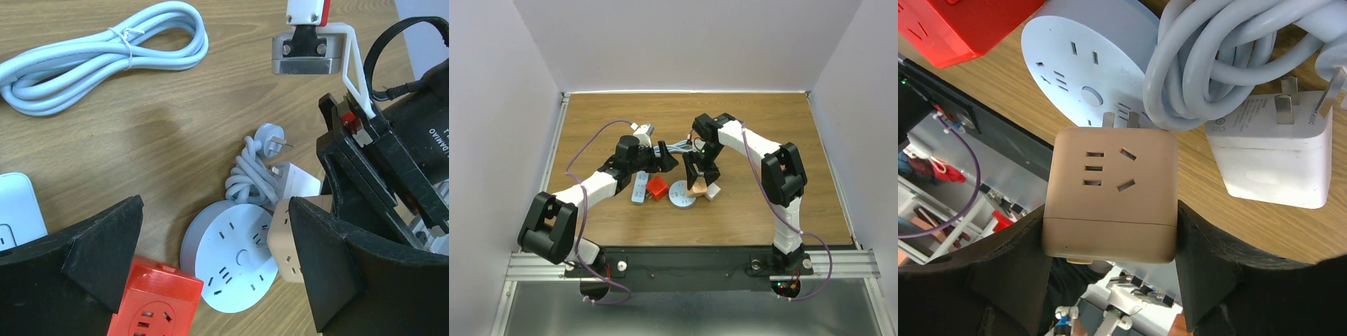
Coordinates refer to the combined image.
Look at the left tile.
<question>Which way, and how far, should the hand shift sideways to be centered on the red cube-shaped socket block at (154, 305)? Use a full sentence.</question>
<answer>The sideways correction needed to align the end effector with the red cube-shaped socket block at (154, 305) is 1.6 in to the left.</answer>
